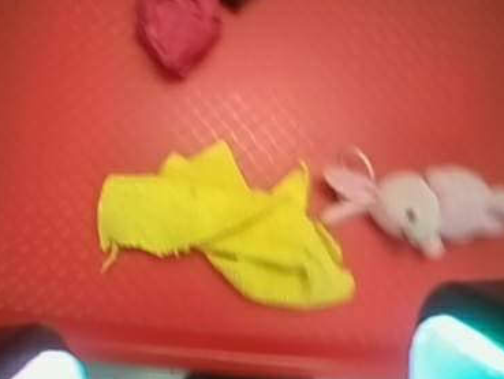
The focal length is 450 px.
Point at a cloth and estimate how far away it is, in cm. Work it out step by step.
Pixel: (254, 234)
Edges: (101, 191), (336, 244)
Apparent size = sqrt((336 - 101)^2 + (244 - 191)^2) = 241 px
Real size ≈ 13.7 cm
Distance = focal length * real size / apparent size = 450 * 13.7 / 241 = 25.6 cm
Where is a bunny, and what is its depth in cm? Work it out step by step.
Pixel: (445, 203)
Edges: (416, 247), (429, 170)
Apparent size = sqrt((429 - 416)^2 + (247 - 170)^2) = 78 px
Real size ≈ 4.4 cm
Distance = focal length * real size / apparent size = 450 * 4.4 / 78 = 25.4 cm
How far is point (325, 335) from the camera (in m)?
0.27
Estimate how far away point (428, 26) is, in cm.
28.6
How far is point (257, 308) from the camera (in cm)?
26.3
